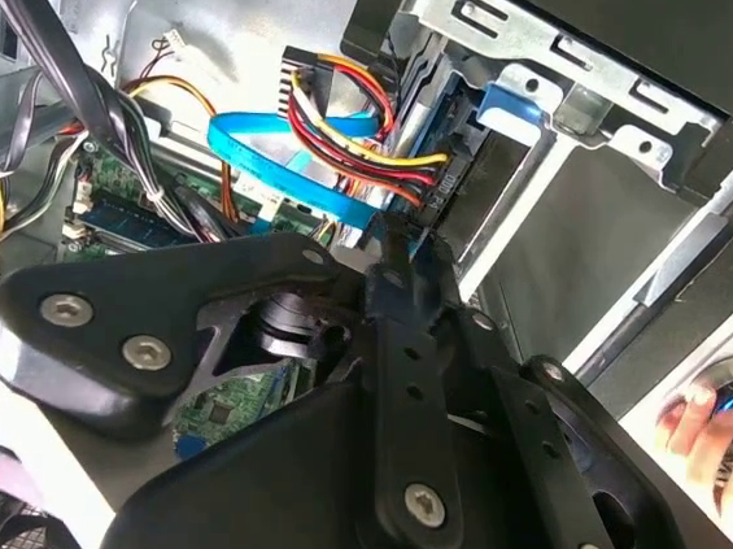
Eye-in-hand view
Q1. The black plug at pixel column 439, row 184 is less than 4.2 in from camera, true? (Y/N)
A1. N

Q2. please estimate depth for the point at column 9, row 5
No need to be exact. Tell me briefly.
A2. Looks like 6 in.

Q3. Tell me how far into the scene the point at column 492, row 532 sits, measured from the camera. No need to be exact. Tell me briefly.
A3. That's 3 in.

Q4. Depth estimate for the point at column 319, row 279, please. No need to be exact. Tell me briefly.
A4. 4 in from the camera.

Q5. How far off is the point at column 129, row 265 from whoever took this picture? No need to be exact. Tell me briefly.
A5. Its depth is about 3 in.

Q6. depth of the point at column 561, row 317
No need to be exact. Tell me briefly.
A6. It's 9 in away.

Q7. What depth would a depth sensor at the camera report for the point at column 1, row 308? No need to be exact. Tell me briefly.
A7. Roughly 3 in.

